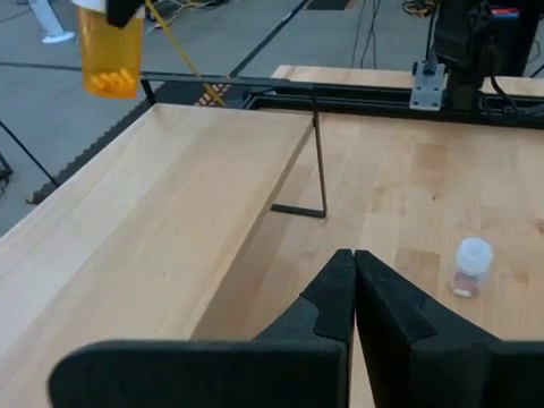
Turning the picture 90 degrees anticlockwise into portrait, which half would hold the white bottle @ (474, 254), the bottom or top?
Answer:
top
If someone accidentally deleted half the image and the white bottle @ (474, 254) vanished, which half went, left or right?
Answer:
right
